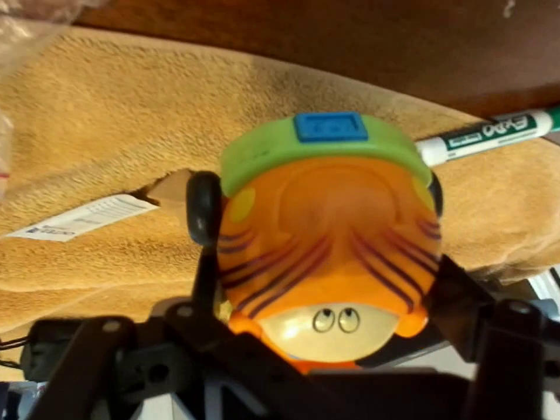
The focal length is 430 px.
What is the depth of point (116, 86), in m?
0.208
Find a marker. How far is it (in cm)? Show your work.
Location: (499, 134)
Edge pixels: (498, 116), (506, 145)
Size in pixels = sqrt((506 - 498)^2 + (145 - 116)^2) = 30 px
Real size: about 2.1 cm
Depth = focal length * real size / size in pixels = 430 * 2.1 / 30 = 30.1 cm
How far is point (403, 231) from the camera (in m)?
0.136
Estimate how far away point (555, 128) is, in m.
0.297
